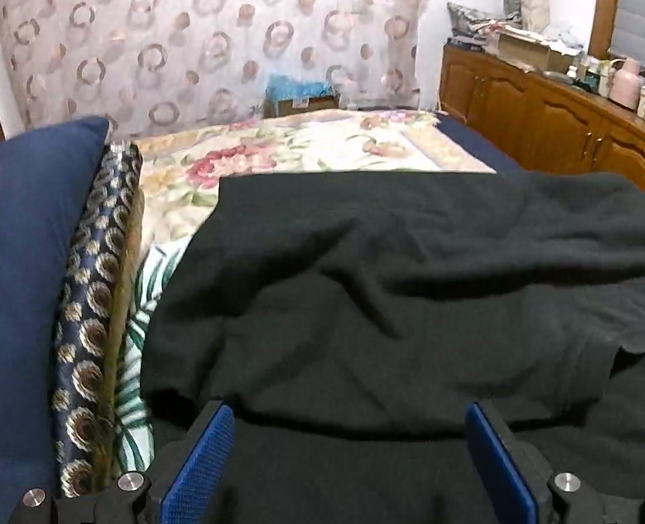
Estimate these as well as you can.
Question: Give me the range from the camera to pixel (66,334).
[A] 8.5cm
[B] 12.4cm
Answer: [B]

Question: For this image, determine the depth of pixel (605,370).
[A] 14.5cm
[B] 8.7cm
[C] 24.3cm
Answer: [A]

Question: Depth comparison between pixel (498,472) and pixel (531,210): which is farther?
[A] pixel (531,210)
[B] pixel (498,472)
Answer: [A]

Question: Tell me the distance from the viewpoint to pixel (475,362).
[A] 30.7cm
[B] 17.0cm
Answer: [B]

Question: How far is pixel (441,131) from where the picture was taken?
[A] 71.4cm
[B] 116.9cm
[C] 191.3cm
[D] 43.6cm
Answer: [B]

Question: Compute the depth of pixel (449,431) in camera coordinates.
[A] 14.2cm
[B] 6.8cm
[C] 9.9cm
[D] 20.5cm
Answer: [A]

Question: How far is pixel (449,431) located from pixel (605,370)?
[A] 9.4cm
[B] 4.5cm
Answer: [A]

